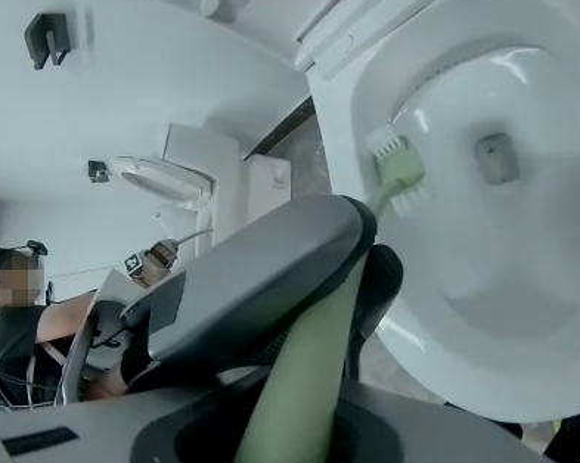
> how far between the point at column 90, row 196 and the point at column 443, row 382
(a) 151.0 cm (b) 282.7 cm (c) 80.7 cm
b
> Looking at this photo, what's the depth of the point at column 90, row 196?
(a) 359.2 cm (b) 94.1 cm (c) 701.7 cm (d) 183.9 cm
d
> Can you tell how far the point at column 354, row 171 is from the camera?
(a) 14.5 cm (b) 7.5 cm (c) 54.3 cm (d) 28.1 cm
d
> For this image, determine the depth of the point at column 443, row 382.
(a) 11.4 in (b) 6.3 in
b
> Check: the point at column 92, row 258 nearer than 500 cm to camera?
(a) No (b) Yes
b
